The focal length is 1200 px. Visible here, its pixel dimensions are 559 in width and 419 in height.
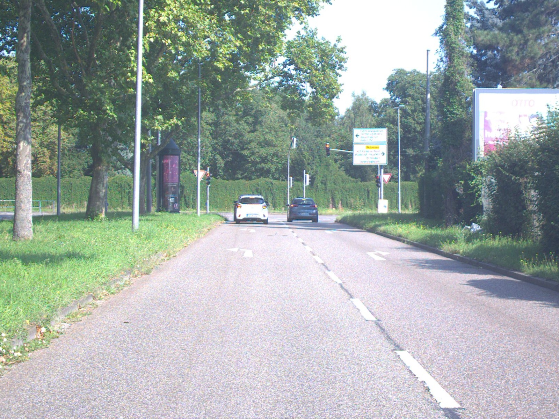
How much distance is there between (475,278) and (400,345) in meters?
9.69

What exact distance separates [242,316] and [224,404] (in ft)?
19.2

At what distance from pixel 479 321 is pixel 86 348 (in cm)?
536

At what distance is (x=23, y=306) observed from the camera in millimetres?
12367

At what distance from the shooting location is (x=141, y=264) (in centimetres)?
2142

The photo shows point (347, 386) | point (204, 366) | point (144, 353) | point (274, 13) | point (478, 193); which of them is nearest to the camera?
point (347, 386)

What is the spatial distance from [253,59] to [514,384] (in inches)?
1924

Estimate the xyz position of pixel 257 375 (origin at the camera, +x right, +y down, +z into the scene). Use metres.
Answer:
(-0.18, 1.38, 10.02)

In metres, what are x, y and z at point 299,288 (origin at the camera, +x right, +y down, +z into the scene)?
(0.31, 1.23, 18.69)

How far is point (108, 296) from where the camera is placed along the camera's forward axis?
16.3 meters

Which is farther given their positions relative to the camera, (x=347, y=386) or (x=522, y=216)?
(x=522, y=216)

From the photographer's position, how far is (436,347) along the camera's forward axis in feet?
39.7

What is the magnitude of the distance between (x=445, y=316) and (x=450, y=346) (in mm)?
3301

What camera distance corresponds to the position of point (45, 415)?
26.8 ft

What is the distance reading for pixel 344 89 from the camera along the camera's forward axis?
68.1 m

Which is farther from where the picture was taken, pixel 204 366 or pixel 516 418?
pixel 204 366

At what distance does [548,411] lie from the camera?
8538 mm

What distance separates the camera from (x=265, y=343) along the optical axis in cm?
1208

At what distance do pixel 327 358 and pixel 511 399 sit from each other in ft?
7.58

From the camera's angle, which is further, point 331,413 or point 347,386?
point 347,386

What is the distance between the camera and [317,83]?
6774 cm

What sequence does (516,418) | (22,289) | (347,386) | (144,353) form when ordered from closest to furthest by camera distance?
1. (516,418)
2. (347,386)
3. (144,353)
4. (22,289)

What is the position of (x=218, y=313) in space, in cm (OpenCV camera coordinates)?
(-75, 127, 1479)
